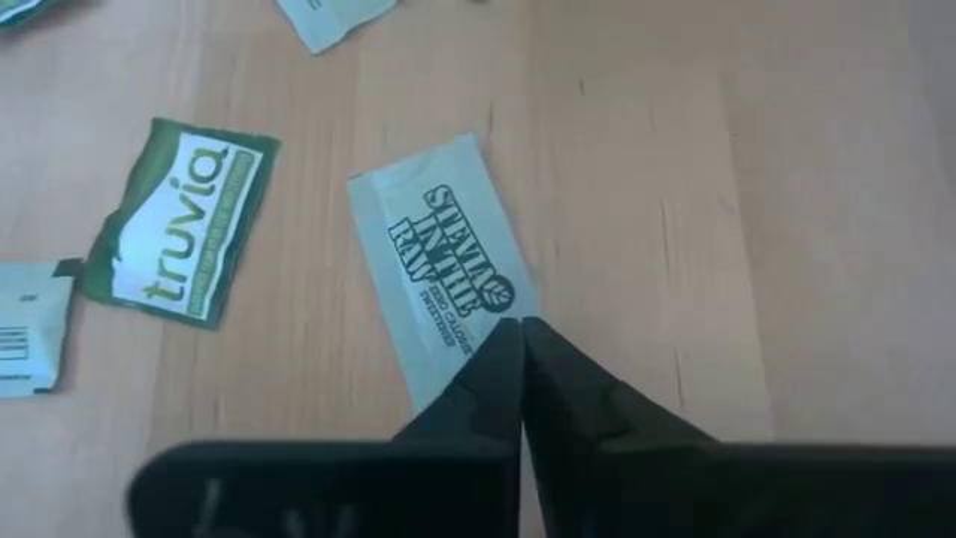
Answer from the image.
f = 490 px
Input: Lateral shift needed to align the end effector with the green packet located at (168, 247)? A rough figure will do. Use a full sentence.
Output: To be in line with the green packet located at (168, 247), the fingertips should slide 3 inches to the left.
